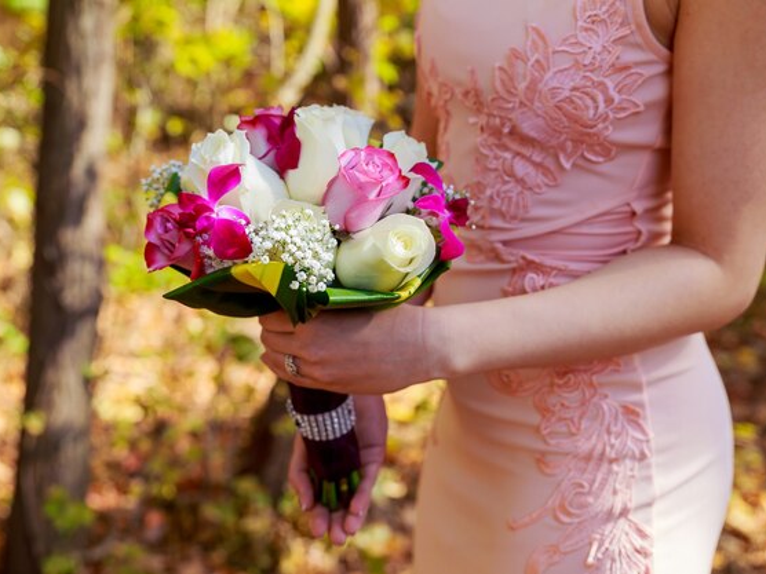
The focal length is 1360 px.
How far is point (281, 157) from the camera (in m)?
1.027
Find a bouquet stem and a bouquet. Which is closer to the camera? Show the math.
Bouquet stem: pixel (328, 443), depth ≈ 116.4 cm
Bouquet: pixel (303, 240), depth ≈ 94.7 cm
Comparison: 94.7 < 116.4
Answer: bouquet
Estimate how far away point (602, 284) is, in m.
1.057
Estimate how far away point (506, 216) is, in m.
1.172
